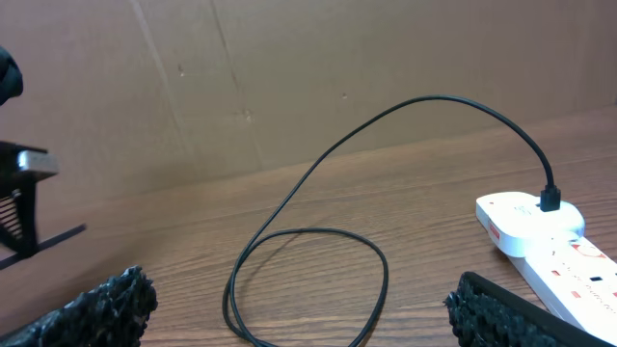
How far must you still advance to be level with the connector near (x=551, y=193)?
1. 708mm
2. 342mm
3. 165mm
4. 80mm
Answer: 3. 165mm
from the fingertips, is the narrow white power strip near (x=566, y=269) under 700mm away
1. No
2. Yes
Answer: 2. Yes
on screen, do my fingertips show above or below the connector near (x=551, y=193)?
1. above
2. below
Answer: 2. below
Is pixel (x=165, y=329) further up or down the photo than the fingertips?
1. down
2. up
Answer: 1. down
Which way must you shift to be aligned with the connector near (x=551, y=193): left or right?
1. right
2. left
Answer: 1. right
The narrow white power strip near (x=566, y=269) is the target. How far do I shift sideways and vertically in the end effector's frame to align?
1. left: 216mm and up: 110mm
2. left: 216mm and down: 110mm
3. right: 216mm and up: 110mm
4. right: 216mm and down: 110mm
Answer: 4. right: 216mm and down: 110mm
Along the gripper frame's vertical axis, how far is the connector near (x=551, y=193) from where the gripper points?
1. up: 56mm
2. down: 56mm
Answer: 2. down: 56mm
